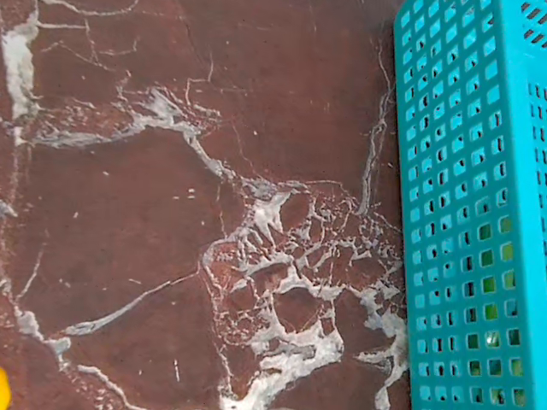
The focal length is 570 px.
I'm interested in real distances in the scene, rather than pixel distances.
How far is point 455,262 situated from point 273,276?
8.5 centimetres

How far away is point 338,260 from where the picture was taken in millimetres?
294

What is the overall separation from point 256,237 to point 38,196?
9.7 centimetres

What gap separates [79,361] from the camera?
0.729 feet

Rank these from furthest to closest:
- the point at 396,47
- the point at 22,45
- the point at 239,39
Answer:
the point at 396,47 → the point at 239,39 → the point at 22,45

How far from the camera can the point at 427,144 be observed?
0.980ft

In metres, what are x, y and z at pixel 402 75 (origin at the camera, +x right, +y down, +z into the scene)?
(0.073, -0.067, 0.327)

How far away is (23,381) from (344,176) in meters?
0.179

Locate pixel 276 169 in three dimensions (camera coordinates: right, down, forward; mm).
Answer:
(2, -16, 288)

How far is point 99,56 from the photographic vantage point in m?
0.256

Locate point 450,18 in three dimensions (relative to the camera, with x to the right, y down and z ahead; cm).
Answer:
(8.7, -8.4, 28.4)

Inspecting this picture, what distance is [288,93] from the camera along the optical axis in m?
0.303

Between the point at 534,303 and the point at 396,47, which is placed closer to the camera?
the point at 534,303

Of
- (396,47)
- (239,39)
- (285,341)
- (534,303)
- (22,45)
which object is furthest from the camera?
(396,47)

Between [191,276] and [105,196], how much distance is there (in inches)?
1.91

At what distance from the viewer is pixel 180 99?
27.1cm

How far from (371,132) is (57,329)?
192 mm

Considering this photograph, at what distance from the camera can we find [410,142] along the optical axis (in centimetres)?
31.3

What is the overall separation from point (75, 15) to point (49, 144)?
0.057 meters

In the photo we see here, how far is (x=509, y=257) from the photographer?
0.226 metres

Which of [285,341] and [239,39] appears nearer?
[285,341]

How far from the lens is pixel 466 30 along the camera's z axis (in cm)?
27.1
